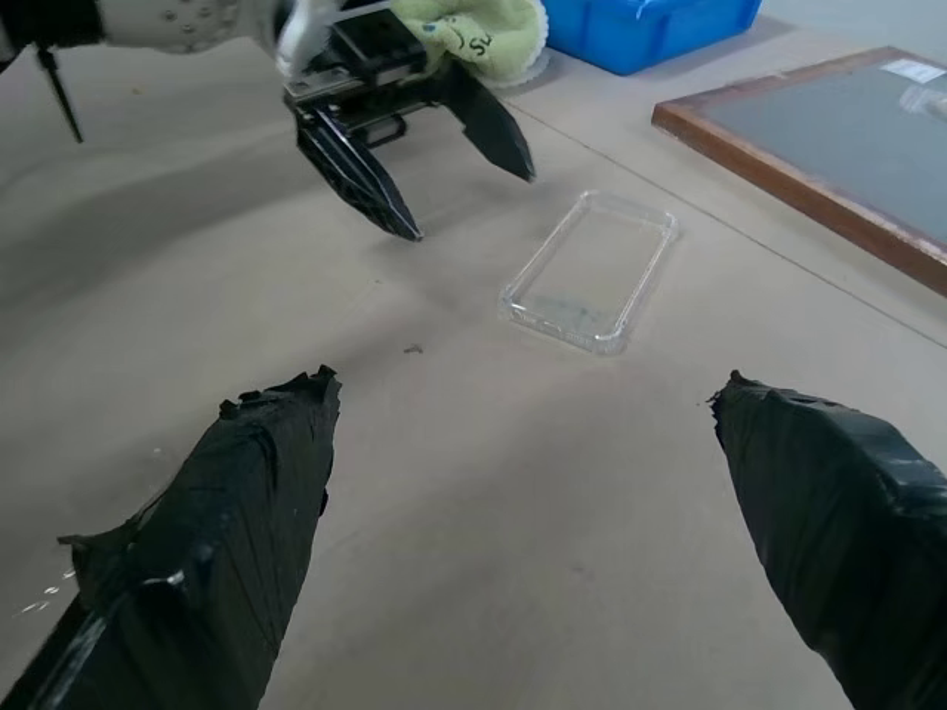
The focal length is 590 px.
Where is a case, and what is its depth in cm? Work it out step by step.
Location: (591, 271)
Edge pixels: (543, 244), (647, 293)
Apparent size = sqrt((647 - 543)^2 + (293 - 244)^2) = 115 px
Physical size ≈ 6.1 cm
Distance = focal length * physical size / apparent size = 590 * 6.1 / 115 = 31.3 cm
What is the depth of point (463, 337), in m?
0.267
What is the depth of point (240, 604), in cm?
6.3
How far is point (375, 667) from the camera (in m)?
0.171
